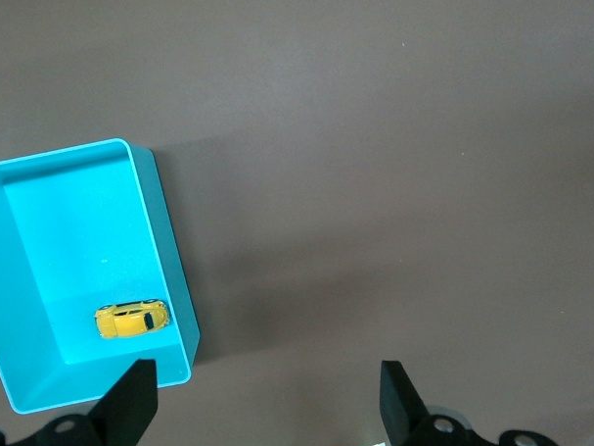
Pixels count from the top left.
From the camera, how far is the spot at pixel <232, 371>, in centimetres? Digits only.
60.1
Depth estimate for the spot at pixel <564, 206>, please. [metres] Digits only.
0.570
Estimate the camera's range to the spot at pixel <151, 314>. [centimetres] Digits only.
55.2
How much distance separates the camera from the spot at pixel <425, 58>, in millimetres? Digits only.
527
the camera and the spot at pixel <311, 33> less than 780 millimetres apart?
Yes
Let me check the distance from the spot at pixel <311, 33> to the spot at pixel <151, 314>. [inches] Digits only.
18.0
